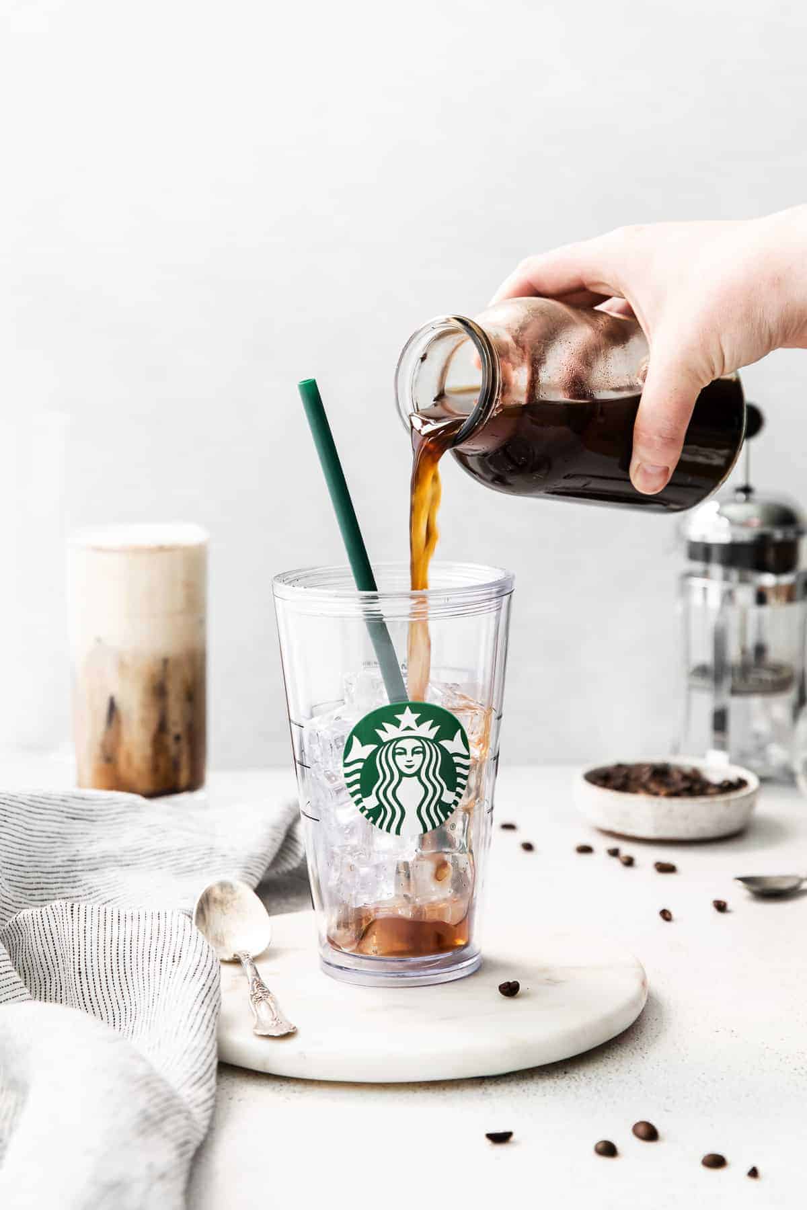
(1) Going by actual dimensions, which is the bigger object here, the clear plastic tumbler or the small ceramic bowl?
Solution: the clear plastic tumbler
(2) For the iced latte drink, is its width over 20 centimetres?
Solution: no
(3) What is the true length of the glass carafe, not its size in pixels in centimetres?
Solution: 14.6 centimetres
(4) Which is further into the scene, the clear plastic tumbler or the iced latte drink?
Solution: the iced latte drink
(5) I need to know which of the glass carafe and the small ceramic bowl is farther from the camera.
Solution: the small ceramic bowl
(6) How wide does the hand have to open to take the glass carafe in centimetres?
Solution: 8.0 centimetres
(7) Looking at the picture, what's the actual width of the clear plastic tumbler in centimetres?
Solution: 8.1 centimetres
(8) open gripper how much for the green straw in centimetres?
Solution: 0.8 centimetres
